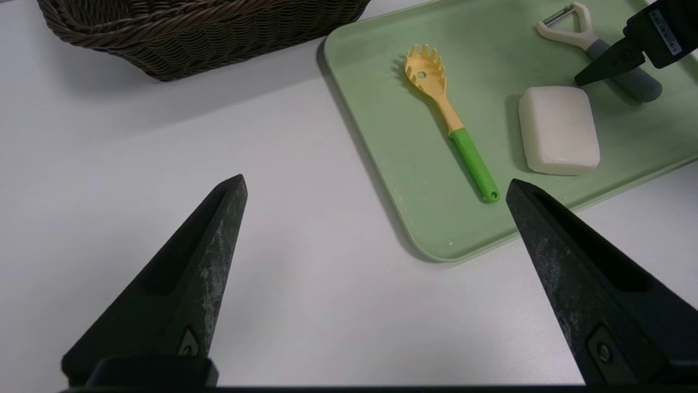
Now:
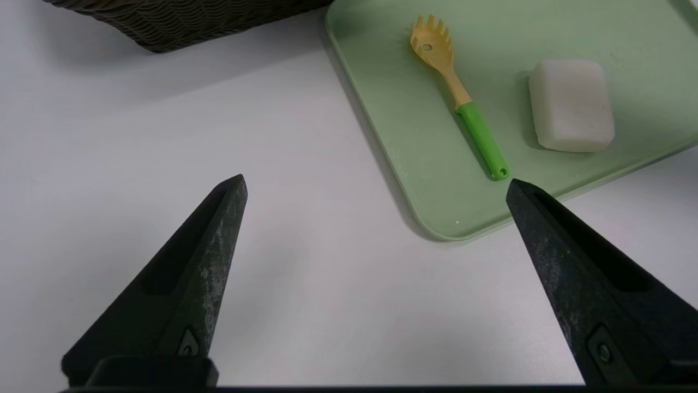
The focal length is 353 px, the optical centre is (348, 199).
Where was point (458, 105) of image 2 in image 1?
[451, 130]
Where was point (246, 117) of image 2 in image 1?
[249, 142]
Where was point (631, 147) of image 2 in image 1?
[616, 170]
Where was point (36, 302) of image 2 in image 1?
[44, 322]
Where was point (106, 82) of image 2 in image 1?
[115, 109]
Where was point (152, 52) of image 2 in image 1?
[160, 81]
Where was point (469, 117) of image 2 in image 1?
[461, 142]
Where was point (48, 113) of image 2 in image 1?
[60, 139]
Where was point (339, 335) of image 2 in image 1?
[337, 354]
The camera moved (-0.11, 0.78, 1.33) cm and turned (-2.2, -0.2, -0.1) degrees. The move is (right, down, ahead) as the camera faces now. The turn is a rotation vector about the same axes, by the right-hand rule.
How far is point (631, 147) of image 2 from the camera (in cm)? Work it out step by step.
Match in image 1: (616, 170)
Lens distortion: small
With the camera's turn undone = (616, 170) rotated by (2.2, 0.2, 0.1) degrees = (619, 157)
Disparity in x = 619 − 631 = -12 px
Pixels from centre = 619 − 348 = 271 px
Depth = (focal length × move right − pixels from centre × move ahead) / disparity = (353 × (-0.11) − 271 × 1.33) / (-12) = (-38.83 − 360.43) / (-12) = -399.26 / (-12) = 33.3 cm
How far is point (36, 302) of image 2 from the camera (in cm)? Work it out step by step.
Match in image 1: (44, 322)
Lens distortion: small
With the camera's turn undone = (44, 322) rotated by (2.2, 0.2, 0.1) degrees = (50, 306)
Disparity in x = 50 − 36 = 14 px
Pixels from centre = 50 − 348 = -298 px
Depth = (focal length × move right − pixels from centre × move ahead) / disparity = (353 × (-0.11) − (-298) × 1.33) / 14 = (-38.83 − (-396.34)) / 14 = 357.51 / 14 = 25.5 cm
